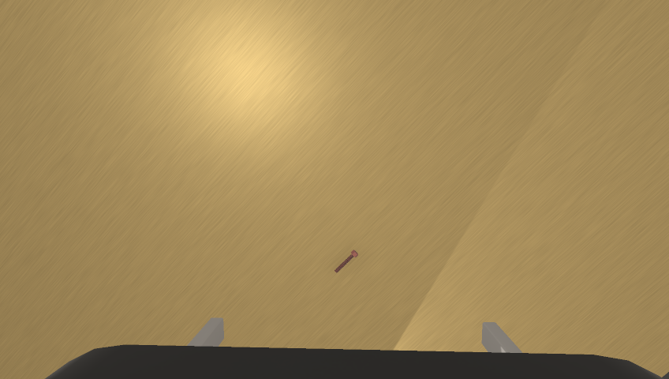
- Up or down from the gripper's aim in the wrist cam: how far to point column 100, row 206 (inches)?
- Looks like 1.4 inches up.
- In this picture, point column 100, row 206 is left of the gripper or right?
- Left for point column 100, row 206.
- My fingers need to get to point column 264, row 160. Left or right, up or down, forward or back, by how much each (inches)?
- 2.5 inches to the left, 2.8 inches up and 4.2 inches forward, relative to the hand.
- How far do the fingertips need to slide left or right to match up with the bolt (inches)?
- Roughly 0.1 inches to the left.
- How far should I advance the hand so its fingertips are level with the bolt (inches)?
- About 4.1 inches, forward only.
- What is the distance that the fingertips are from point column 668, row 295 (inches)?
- I'd put it at 10.3 inches.
